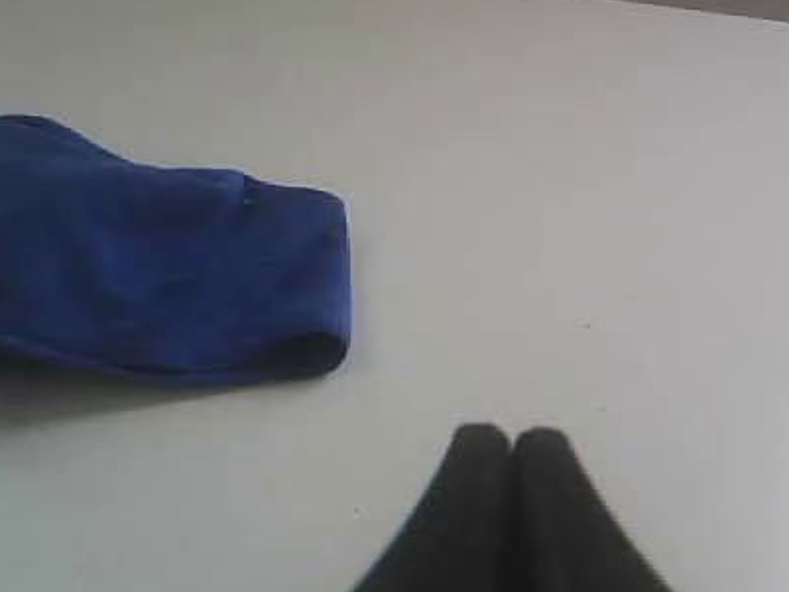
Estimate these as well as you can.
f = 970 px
The lateral move that lines the hand up with the blue towel at pixel (121,276) is 6.0 in to the left.
Ignoring sideways offset, the blue towel at pixel (121,276) is ahead of the fingertips along the approach axis by 10.3 in.
